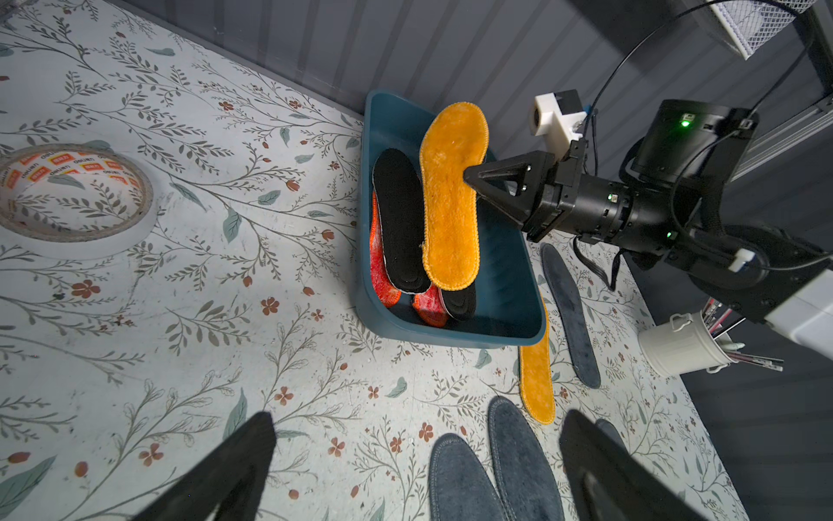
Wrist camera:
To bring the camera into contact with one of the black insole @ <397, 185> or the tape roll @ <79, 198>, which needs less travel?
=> the tape roll
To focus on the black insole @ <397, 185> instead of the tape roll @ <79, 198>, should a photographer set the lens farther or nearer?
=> farther
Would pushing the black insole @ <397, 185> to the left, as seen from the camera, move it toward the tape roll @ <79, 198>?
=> yes
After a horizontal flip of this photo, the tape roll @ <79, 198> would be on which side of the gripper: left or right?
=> right
